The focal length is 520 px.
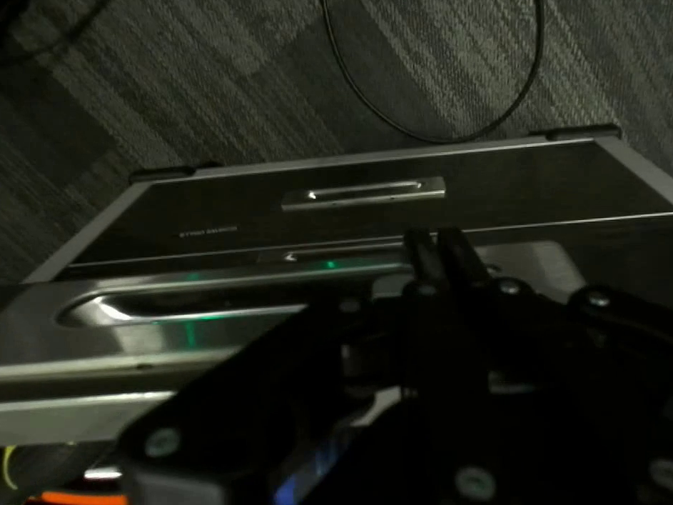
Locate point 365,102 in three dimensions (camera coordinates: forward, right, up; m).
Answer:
(1.013, 0.056, 0.291)

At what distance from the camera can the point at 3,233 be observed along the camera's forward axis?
1235 millimetres

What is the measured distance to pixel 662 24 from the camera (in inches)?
35.86

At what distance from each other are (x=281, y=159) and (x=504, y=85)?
0.461 meters

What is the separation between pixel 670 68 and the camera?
93.5 centimetres

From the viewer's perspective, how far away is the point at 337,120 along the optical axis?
40.81 inches

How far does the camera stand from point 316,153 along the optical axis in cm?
106.8

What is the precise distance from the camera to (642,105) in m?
0.964

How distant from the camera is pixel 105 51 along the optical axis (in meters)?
1.030

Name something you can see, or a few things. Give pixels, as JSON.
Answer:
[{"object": "silver handle plate", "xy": [69, 350]}]

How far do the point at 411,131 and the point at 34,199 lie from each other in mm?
834

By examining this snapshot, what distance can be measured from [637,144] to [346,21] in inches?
23.91

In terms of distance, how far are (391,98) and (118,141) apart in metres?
0.569

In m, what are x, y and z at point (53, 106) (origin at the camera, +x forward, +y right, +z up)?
(1.091, -0.571, 0.296)

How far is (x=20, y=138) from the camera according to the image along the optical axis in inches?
44.42
